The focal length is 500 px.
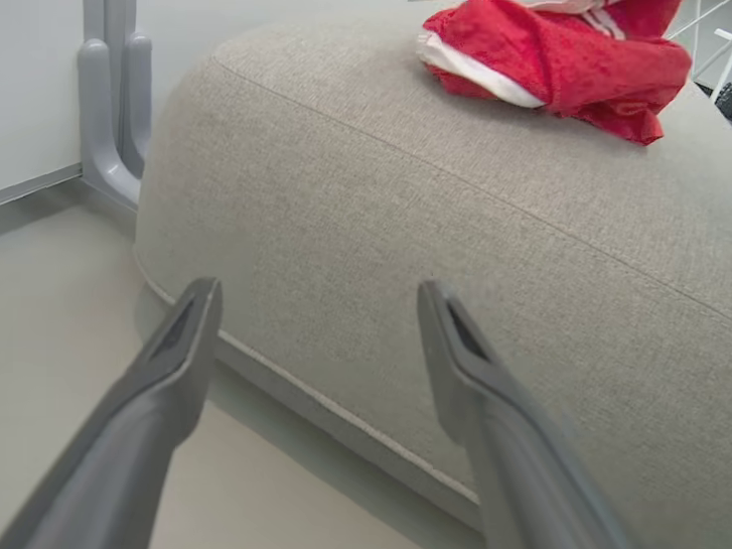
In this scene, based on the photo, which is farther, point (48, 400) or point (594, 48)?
point (48, 400)

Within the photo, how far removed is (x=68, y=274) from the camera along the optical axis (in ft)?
1.730

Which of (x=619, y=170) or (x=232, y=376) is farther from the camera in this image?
(x=232, y=376)

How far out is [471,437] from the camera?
3.41 inches

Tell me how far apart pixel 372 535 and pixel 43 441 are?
29.0 centimetres

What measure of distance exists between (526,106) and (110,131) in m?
0.493

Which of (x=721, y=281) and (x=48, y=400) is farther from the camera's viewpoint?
(x=48, y=400)

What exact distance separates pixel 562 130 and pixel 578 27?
66 mm

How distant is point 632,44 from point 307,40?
0.226 metres

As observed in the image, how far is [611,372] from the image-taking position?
0.298 meters

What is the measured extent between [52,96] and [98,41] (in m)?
0.080

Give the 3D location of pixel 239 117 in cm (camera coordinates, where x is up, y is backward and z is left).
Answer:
(11.1, -34.1, 8.9)

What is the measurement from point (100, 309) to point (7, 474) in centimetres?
19.9

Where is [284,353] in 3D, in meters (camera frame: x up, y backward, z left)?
(-0.061, -0.381, 0.063)

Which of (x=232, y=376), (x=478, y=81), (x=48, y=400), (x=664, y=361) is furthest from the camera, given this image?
(x=232, y=376)

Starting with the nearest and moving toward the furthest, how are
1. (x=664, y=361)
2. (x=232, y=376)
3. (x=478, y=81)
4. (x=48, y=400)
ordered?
(x=664, y=361) < (x=478, y=81) < (x=48, y=400) < (x=232, y=376)

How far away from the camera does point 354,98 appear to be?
13.54 inches

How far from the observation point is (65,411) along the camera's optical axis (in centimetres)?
40.8

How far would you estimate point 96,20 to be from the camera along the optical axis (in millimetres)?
511

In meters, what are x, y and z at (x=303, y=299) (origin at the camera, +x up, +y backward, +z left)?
(-0.018, -0.353, 0.044)

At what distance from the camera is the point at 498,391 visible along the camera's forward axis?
0.086 meters

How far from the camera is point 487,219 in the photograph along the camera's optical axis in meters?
0.311

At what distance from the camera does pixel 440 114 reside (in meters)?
0.347
